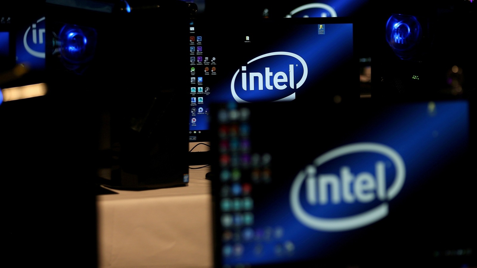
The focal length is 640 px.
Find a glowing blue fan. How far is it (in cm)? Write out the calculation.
Pixel: (403, 35)
Edges: (399, 14), (408, 59)
Size in pixels = √((408 − 399)² + (59 − 14)²) = 46 px
Physical size ≈ 13.8 cm
Depth = focal length × physical size ÷ size in pixels = 640 × 13.8 ÷ 46 = 192.0 cm
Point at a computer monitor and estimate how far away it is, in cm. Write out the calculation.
Pixel: (267, 65)
Edges: (185, 83), (354, 50)
Size in pixels = √((354 − 185)² + (83 − 50)²) = 172 px
Physical size ≈ 48.8 cm
Depth = focal length × physical size ÷ size in pixels = 640 × 48.8 ÷ 172 = 181.6 cm
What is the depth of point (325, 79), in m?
1.864
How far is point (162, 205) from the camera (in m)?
1.497
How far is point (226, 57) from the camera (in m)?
1.816
